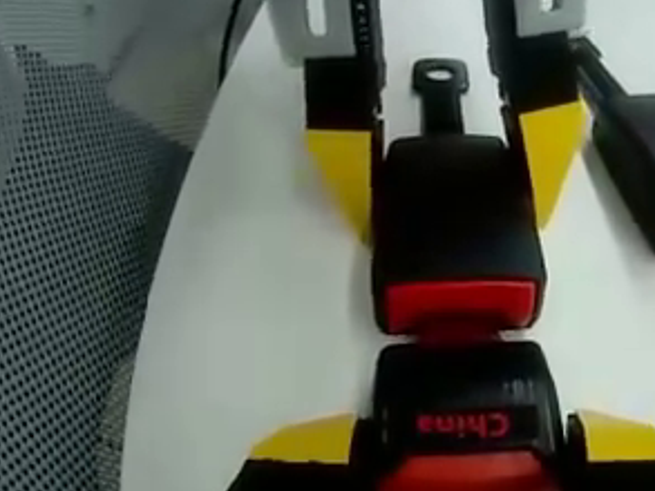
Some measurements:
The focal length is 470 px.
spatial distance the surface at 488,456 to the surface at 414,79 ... 17.8 centimetres
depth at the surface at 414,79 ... 21.9 centimetres
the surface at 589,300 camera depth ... 14.6 centimetres
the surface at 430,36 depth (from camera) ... 25.1 centimetres
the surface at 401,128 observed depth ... 20.7 centimetres
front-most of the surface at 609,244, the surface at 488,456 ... the surface at 488,456
